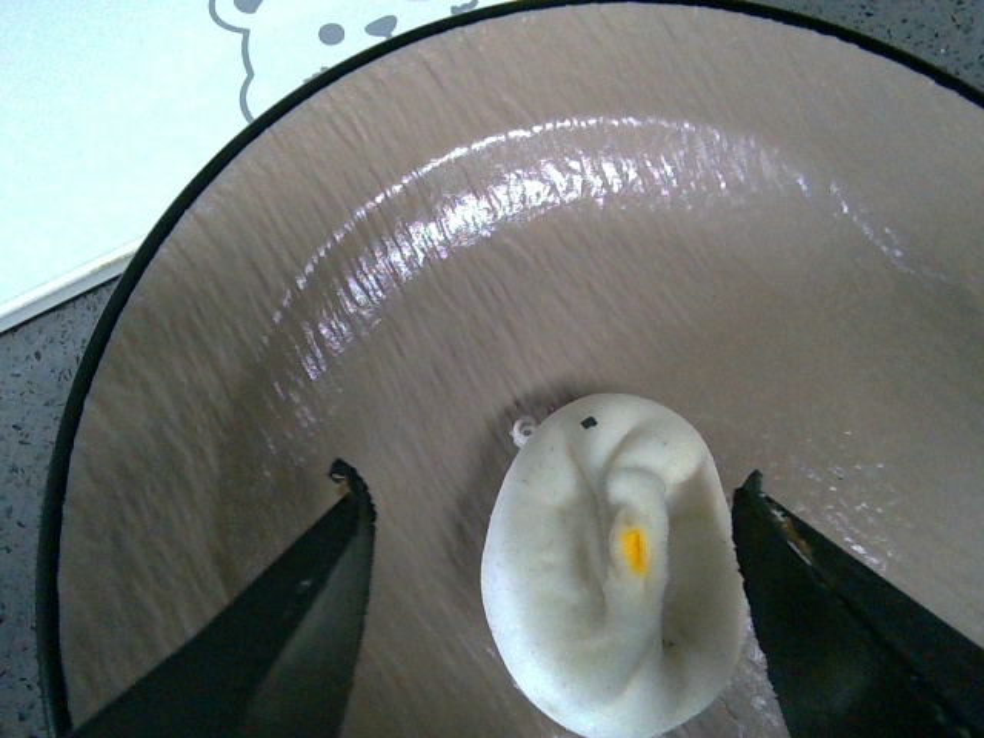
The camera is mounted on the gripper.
**Question:** Tell me whether the jaws would still fall short of the plate near [463, 277] once pushed 4 cm along their axis. (Y/N)
**Answer:** Y

**Question:** Does aligning the hand with the bun near [608, 561] involve moving right? (Y/N)
**Answer:** Y

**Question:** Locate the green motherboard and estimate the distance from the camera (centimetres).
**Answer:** not in frame

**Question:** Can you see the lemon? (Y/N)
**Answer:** N

